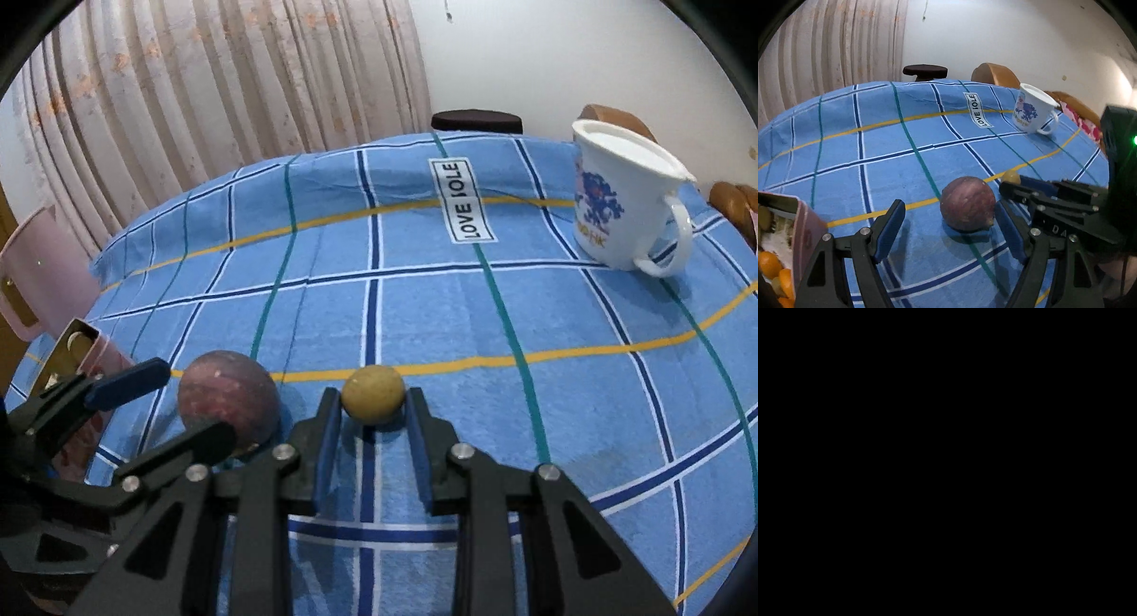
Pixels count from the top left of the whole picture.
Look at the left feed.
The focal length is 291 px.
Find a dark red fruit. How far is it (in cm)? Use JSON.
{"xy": [228, 398], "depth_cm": 10.4}
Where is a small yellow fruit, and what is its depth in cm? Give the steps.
Position in the image: (373, 394)
Endpoints: (352, 418), (394, 369)
Size in pixels = sqrt((394 - 352)**2 + (418 - 369)**2) = 65 px
Physical size ~ 2.7 cm
Depth = focal length * physical size / size in pixels = 291 * 2.7 / 65 = 12.1 cm
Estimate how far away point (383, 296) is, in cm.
18.2
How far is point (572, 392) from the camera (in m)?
0.112
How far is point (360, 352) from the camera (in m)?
0.156
